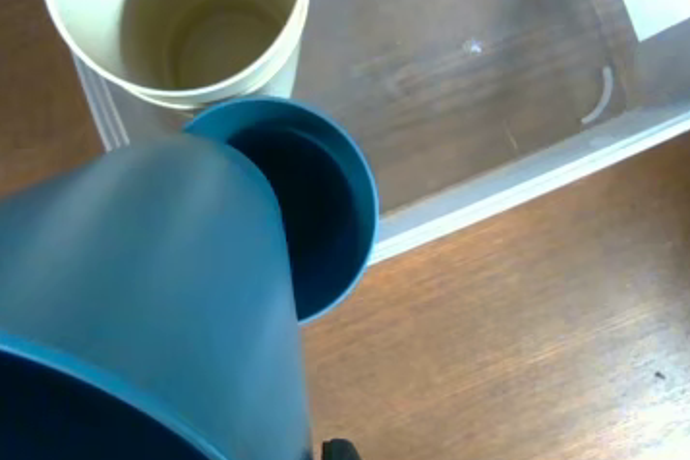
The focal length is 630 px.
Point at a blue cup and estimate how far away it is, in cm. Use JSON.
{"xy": [292, 142], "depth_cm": 26.9}
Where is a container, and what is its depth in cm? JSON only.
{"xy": [530, 43], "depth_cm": 40.9}
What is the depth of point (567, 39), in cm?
40.8
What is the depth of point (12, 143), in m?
0.414
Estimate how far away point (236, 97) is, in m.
0.234
